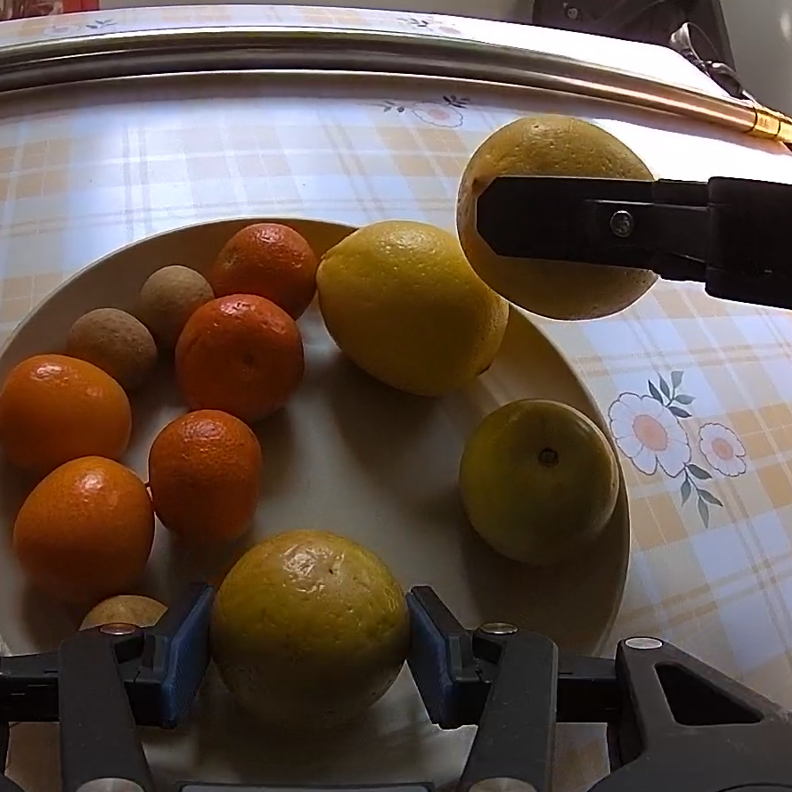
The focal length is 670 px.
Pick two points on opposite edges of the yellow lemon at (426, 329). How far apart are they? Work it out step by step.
Real size ≈ 6.0 cm
Endpoints: (352, 234), (468, 383)
Size in the image = √((468 − 352)² + (383 − 234)²) = 189 px
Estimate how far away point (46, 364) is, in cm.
17.5
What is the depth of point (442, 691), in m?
0.10
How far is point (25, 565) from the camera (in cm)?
15.3
